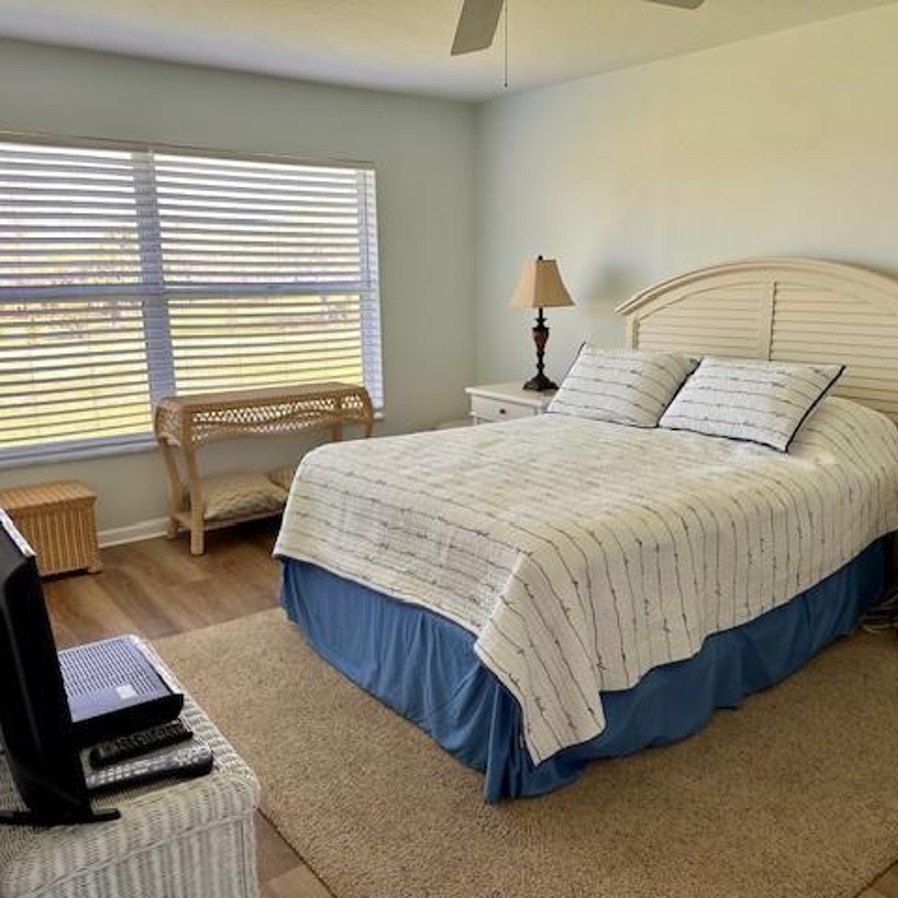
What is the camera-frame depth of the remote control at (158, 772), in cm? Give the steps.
Edges: (87, 789), (214, 754)
Physical size across the view ≈ 22.9 cm
Apparent size = √((214 - 87)² + (789 - 754)²) = 132 px
Focal length ≈ 820 px
Distance = focal length × physical size / apparent size = 820 × 22.9 / 132 = 142.3 cm
